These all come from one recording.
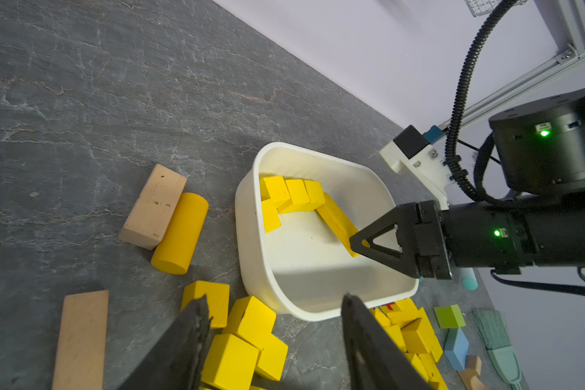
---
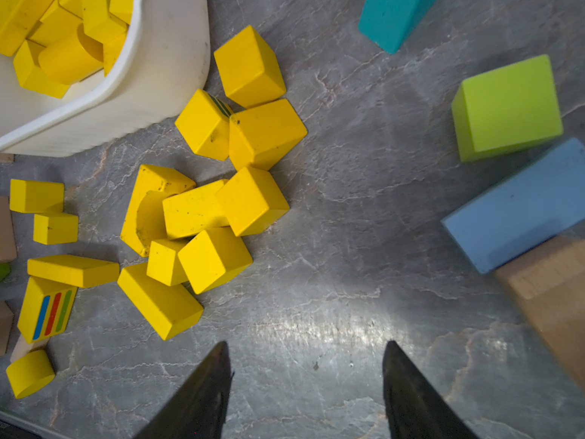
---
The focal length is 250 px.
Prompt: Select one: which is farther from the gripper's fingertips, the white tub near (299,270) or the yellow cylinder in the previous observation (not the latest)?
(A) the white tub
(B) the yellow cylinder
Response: A

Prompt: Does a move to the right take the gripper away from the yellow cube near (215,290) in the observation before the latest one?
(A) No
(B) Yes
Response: B

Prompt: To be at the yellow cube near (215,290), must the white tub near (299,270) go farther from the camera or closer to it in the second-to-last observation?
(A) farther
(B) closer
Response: B

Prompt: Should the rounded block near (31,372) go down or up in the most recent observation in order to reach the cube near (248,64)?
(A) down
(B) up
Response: B

